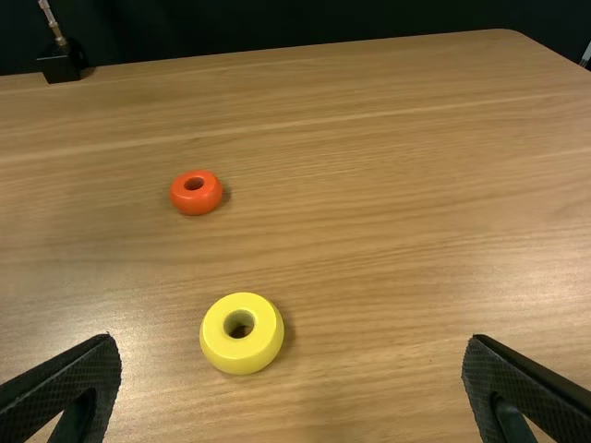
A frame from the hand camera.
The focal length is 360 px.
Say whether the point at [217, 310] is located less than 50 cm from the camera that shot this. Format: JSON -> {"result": true}
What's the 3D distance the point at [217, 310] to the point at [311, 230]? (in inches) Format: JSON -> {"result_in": 4.1}
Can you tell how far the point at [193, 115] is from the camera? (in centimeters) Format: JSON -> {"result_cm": 42.5}
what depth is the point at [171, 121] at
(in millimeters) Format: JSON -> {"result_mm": 418}
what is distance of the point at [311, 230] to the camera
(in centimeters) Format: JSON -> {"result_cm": 28.5}
